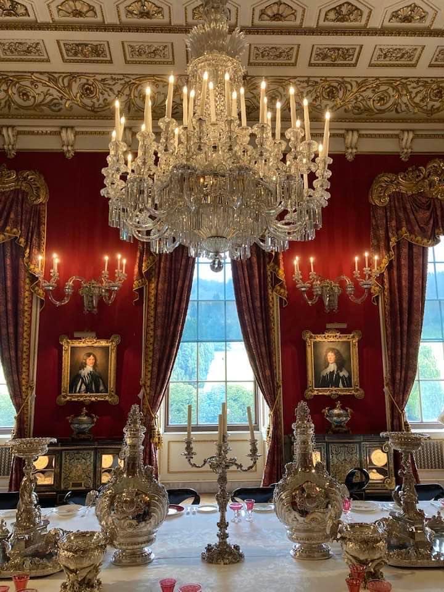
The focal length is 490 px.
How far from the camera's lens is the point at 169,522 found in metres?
3.01

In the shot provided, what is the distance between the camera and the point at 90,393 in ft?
21.0

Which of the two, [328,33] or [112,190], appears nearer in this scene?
[112,190]

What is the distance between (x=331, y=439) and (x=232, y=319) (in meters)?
2.21

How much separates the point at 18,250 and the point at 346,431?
4980 mm

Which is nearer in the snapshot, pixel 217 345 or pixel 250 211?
pixel 250 211

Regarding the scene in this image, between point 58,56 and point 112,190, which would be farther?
point 58,56

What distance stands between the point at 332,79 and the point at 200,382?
445 centimetres

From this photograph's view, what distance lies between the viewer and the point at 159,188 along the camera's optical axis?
3561mm

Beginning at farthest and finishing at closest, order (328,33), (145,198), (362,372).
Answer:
1. (362,372)
2. (328,33)
3. (145,198)

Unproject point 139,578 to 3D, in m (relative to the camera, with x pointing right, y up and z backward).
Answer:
(-0.34, -1.18, -2.05)

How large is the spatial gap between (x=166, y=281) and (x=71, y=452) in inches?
97.1

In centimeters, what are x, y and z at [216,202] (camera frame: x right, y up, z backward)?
(-4, 67, -353)

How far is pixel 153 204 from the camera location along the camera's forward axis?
4.04 meters

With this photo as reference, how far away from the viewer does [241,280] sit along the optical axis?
22.1 feet

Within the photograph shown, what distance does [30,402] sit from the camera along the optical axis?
637 cm

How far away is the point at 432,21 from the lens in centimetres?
549

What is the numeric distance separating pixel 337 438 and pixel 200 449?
6.22ft

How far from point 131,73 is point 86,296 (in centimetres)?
288

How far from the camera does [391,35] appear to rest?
5.64 metres

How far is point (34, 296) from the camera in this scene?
661 cm

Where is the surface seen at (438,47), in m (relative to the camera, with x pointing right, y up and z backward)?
(2.58, 2.96, -5.87)

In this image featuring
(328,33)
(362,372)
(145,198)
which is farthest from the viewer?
(362,372)
